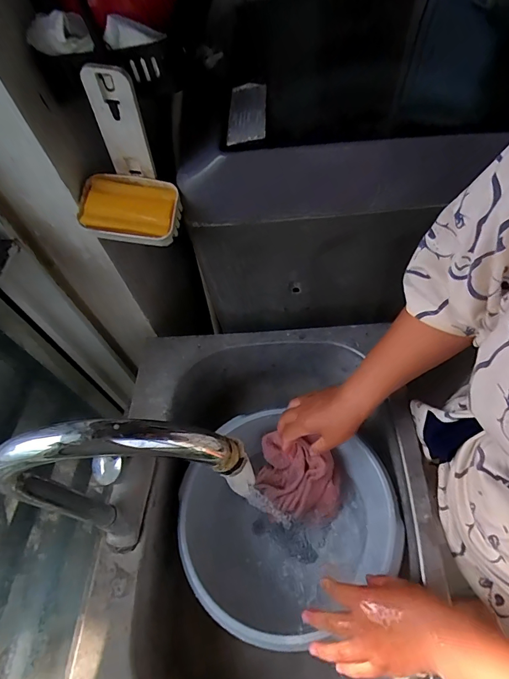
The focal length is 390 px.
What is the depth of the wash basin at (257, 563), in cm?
54.8
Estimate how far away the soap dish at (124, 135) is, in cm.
44.6
